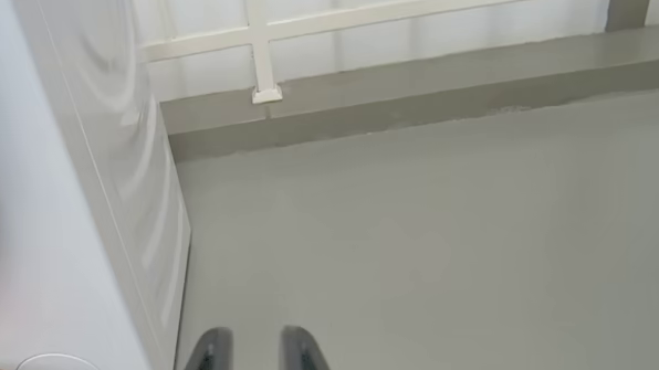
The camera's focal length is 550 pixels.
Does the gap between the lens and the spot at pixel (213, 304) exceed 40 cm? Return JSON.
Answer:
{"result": true}
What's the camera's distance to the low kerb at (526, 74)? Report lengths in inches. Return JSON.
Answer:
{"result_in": 47.5}
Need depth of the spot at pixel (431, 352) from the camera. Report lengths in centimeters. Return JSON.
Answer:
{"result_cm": 63.8}
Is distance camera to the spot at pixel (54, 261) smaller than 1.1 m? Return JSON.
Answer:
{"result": true}
